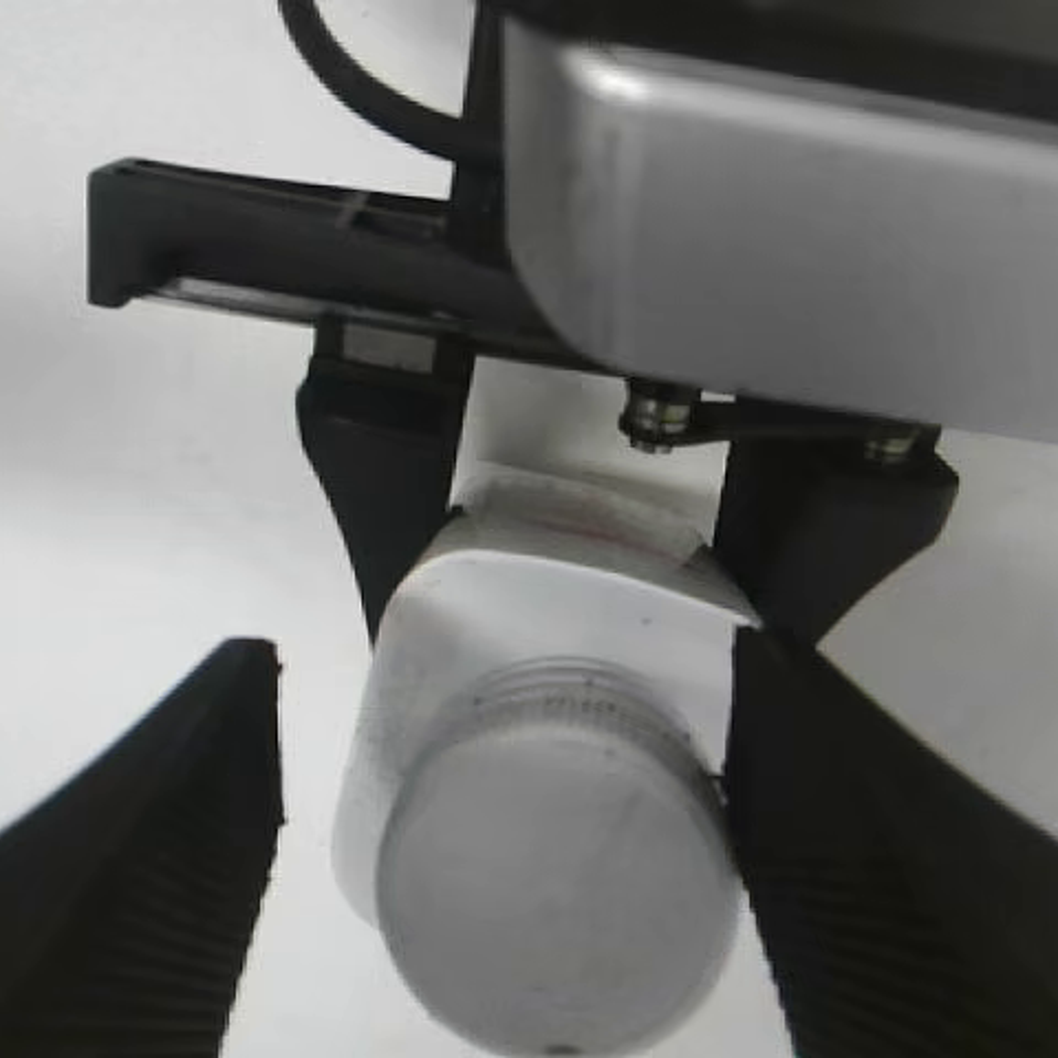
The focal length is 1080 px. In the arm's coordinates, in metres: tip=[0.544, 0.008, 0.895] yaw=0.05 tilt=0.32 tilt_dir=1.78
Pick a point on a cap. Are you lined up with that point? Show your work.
Cap: at (556, 889)
Spot straight below the gripper: (506, 715)
Offset right in the image ≈ 0.006 m
Offset up in the image ≈ -0.014 m
Image right, in the arm's axes = (cos(yaw), sin(yaw)) = (cos(0.05), sin(0.05)) = (0.999, 0.050)
Image up, in the arm's axes = (-sin(yaw), cos(yaw)) = (-0.050, 0.999)
Move = offset right × image right + offset up × image up = 0.006 × (0.999, 0.050) + (-0.014) × (-0.050, 0.999) = (0.007, -0.014) m
New position = tip + move = (0.544, 0.008) + (0.007, -0.014) = (0.551, -0.006) m
Distance to move = √(0.007² + (-0.014)²) = 0.016 m
Lined up (within 0.02 m)? 0.016 < 0.02, so yes
